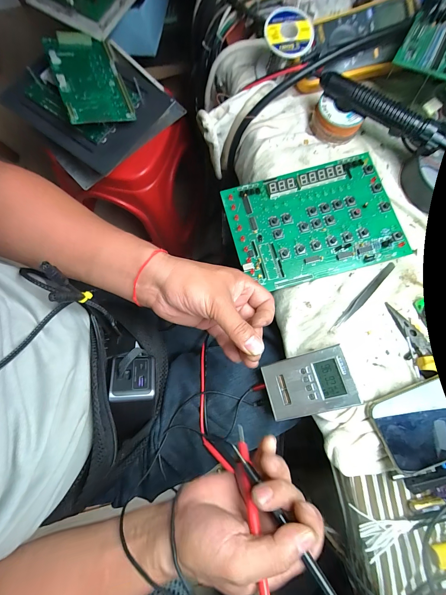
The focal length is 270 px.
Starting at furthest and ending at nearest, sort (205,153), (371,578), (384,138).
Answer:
1. (205,153)
2. (384,138)
3. (371,578)

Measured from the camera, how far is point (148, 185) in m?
0.65

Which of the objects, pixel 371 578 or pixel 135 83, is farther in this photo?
pixel 135 83

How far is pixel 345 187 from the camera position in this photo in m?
0.38

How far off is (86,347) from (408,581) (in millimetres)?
434

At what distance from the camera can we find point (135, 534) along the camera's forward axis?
0.24 metres

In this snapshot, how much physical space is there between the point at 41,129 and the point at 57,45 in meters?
0.15

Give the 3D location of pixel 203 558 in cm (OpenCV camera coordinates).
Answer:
(-1.5, 19.4, 20.0)

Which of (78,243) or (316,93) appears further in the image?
(316,93)

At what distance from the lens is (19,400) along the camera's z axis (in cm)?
22.3

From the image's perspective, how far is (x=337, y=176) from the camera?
0.38 meters

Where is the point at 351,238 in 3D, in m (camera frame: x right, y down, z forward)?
(0.169, -0.077, 0.357)

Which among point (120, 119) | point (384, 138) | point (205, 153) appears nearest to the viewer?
point (384, 138)

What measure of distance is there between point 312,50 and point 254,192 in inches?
8.01

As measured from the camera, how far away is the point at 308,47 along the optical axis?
1.184 feet

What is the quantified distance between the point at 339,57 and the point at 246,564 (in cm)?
55.8

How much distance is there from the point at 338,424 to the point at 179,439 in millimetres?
204

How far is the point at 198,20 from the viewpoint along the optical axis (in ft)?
1.91

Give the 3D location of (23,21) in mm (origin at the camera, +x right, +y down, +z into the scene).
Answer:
(-880, -1214, 1191)

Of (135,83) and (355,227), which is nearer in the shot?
(355,227)

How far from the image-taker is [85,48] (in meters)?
0.51

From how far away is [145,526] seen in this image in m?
0.25

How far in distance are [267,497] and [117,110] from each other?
2.102 feet
